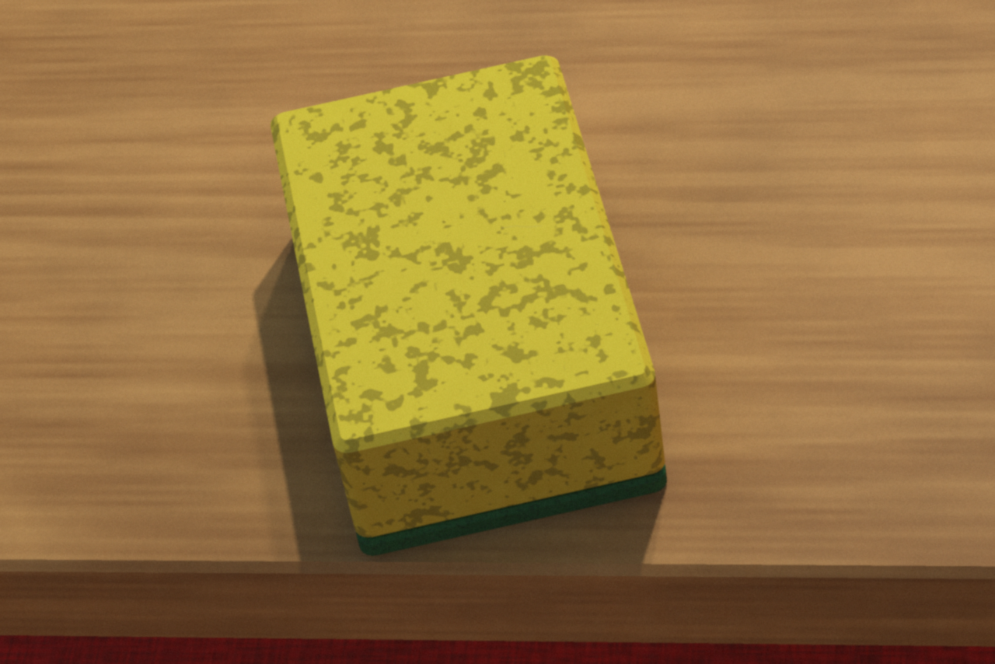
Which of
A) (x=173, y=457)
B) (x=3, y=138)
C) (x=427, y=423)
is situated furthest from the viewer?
(x=3, y=138)

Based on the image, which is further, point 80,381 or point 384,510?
point 80,381

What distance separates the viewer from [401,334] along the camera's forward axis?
609 mm

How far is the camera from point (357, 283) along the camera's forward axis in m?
0.621

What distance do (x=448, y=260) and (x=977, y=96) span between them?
0.521 feet

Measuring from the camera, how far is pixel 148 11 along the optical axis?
2.479 feet

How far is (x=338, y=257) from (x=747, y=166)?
4.72 inches

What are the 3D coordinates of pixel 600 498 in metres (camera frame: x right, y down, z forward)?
(0.023, 0.038, 0.619)

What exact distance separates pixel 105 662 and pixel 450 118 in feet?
3.015

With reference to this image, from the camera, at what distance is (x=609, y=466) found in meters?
0.611

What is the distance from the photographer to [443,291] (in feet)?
2.022

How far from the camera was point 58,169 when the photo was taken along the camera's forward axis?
717 mm

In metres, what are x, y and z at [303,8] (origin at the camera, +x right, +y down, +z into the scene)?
(-0.053, -0.089, 0.748)

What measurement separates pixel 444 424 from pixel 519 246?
0.175 ft

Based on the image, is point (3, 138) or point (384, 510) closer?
point (384, 510)

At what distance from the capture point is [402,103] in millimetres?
659

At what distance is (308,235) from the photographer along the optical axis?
0.633 m

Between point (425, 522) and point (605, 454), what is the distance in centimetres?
4.4

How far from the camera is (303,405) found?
0.652 meters

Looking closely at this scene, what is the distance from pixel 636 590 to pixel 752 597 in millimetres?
26

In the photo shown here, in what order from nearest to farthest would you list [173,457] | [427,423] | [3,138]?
[427,423]
[173,457]
[3,138]

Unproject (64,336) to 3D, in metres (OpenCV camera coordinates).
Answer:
(-0.108, 0.001, 0.677)
